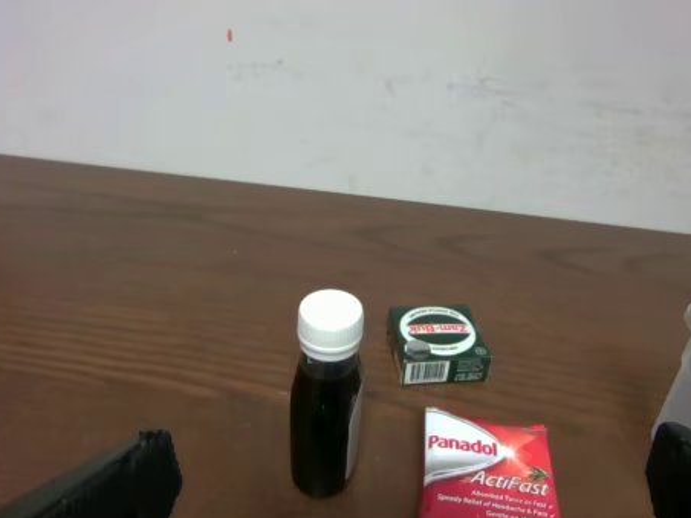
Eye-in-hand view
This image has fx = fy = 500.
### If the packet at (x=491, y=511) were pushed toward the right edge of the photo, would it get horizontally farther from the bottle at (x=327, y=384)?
Yes

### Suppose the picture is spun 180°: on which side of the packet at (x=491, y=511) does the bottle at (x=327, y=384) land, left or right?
Right

